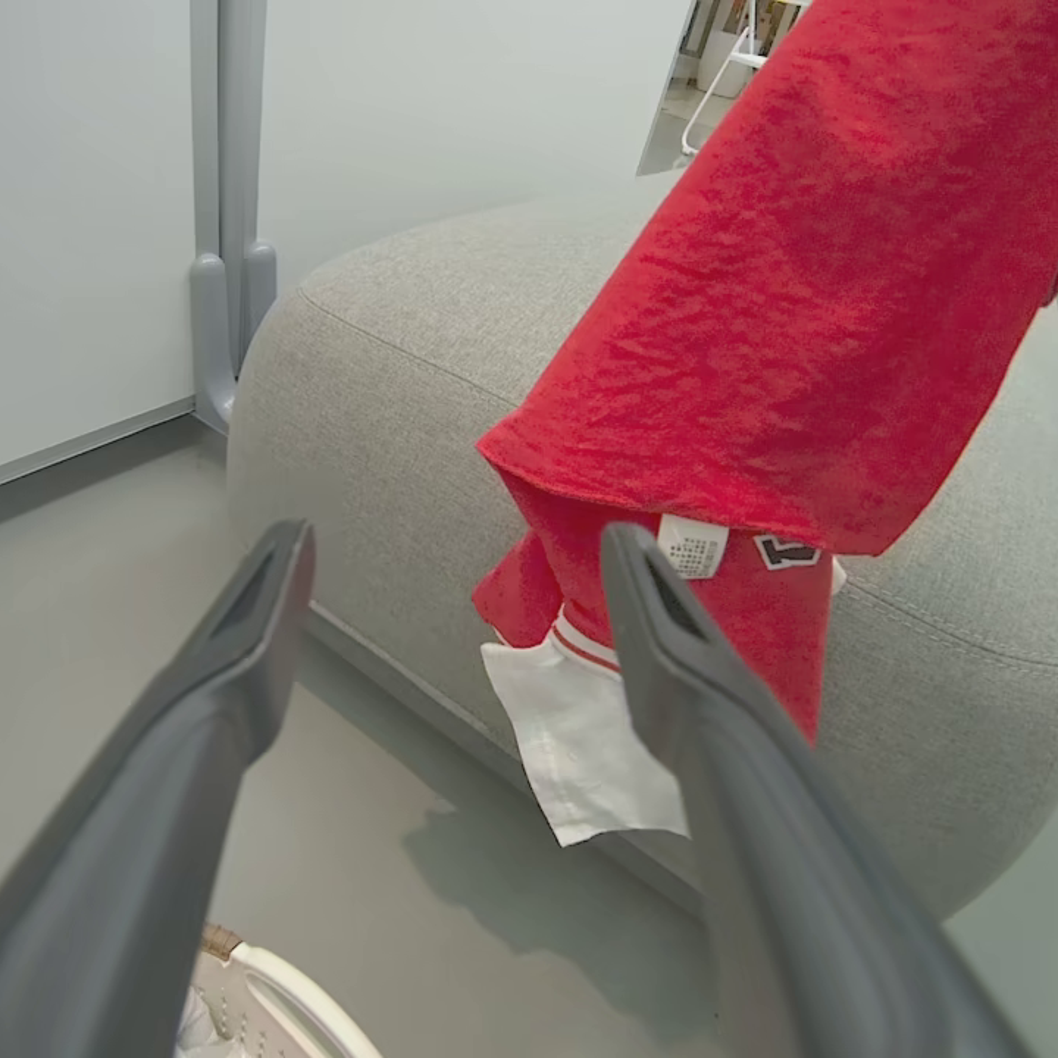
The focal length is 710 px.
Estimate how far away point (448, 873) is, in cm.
51.5
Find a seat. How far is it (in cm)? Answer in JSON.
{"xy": [378, 369], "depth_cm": 44.1}
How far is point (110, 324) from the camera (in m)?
0.67
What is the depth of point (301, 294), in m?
0.49
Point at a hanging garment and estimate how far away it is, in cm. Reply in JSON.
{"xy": [817, 293], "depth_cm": 23.2}
